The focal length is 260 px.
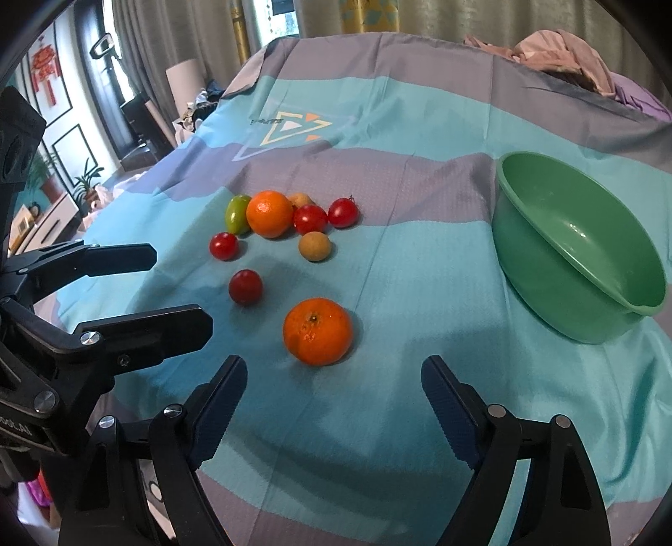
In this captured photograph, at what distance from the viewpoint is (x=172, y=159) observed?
40.1cm

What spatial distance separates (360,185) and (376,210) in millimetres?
37

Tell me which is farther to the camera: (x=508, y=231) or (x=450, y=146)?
(x=450, y=146)

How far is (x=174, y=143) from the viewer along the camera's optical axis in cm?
104.4

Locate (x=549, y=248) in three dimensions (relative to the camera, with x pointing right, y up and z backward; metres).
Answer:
(0.128, 0.023, -0.114)

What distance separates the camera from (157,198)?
0.996 feet

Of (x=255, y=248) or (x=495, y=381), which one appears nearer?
(x=495, y=381)

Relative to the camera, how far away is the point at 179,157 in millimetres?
387

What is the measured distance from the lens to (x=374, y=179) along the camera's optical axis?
0.837 ft

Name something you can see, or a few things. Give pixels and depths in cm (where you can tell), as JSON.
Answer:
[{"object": "dark red tomato", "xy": [246, 286], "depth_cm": 18.6}, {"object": "tan round fruit", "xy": [315, 246], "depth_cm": 20.7}, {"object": "empty green bowl", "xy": [575, 248]}, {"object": "green fruit", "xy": [237, 213], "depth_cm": 23.5}]

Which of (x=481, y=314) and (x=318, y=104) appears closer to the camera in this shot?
(x=481, y=314)

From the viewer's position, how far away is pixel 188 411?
6.8 cm

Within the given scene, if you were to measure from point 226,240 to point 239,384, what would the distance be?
0.160 meters

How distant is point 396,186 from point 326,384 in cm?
20.3

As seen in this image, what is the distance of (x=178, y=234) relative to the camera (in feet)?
0.721

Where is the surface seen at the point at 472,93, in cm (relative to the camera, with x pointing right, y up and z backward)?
(26.9, 38.1, -34.3)

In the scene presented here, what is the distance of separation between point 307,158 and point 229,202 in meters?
0.110

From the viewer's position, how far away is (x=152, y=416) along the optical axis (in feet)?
0.385
